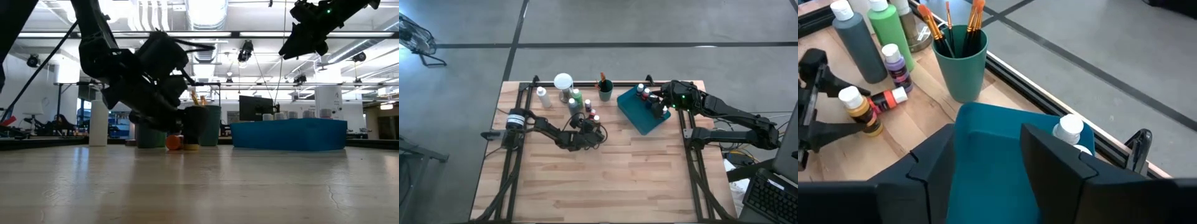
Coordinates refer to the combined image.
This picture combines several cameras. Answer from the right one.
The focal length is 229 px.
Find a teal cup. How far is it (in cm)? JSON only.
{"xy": [960, 63], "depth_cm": 32.7}
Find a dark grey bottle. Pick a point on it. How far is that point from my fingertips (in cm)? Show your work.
Where the fingertips would meet: at (993, 135), depth ~ 10.9 cm
Dark grey bottle: at (857, 42), depth ~ 39.6 cm
Ahead = object depth - fingertip depth = 39.6 - 10.9 = 28.7 cm
Right of the fingertips ~ -20.9 cm
Down from the fingertips ~ -11.3 cm
Total distance = sqrt(ahead**2 + right**2 + down**2) = sqrt(28.7**2 + (-20.9)**2 + (-11.3)**2) = 37.3 cm
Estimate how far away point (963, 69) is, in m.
0.339
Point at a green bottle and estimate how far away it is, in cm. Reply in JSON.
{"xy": [892, 31], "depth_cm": 40.2}
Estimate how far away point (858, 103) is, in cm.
33.4
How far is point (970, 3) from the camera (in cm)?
223.7
